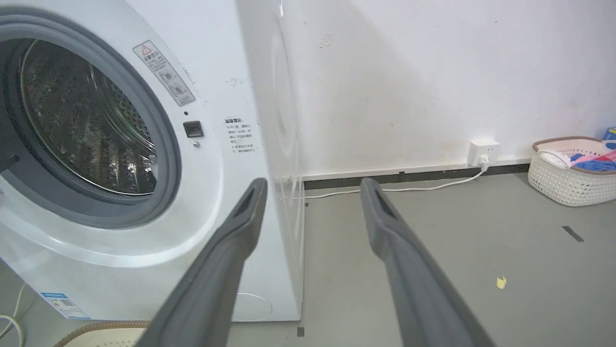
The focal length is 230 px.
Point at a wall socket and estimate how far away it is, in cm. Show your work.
Position in the image: (484, 147)
Edges: (468, 152), (499, 152)
Span in the image = 499 − 468 = 31 px
Real span ≈ 10.9 cm
Distance = focal length × real span ÷ span in the image = 230 × 10.9 ÷ 31 = 80.9 cm
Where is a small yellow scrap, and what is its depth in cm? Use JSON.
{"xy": [501, 281], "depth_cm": 56.3}
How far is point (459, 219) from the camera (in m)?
0.75
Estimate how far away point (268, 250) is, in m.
0.40
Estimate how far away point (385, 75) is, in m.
0.76
